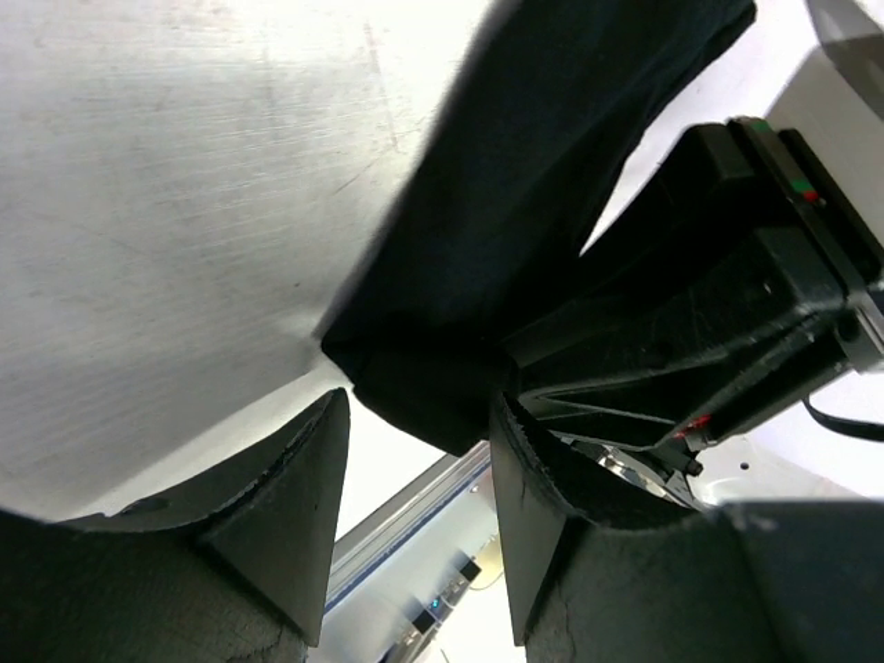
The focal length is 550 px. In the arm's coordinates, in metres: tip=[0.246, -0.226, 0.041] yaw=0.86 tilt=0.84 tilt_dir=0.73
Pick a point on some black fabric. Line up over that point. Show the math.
Black fabric: pixel (492, 220)
Where the gripper would land: (374, 361)
Gap right in the picture ≈ 0.050 m
Gap up in the picture ≈ 0.020 m
Picture right, in the arm's axes = (cos(yaw), sin(yaw)) = (cos(0.86), sin(0.86)) = (0.652, 0.758)
Picture up, in the arm's axes = (-sin(yaw), cos(yaw)) = (-0.758, 0.652)
Move = gap right × picture right + gap up × picture up = 0.050 × (0.652, 0.758) + 0.020 × (-0.758, 0.652) = (0.017, 0.051) m
Target = tip + move = (0.246, -0.226) + (0.017, 0.051) = (0.263, -0.175) m
Length of the move = √(0.017² + 0.051²) = 0.054 m
Lined up already (within 0.02 m)? 0.054 ≥ 0.02, so no
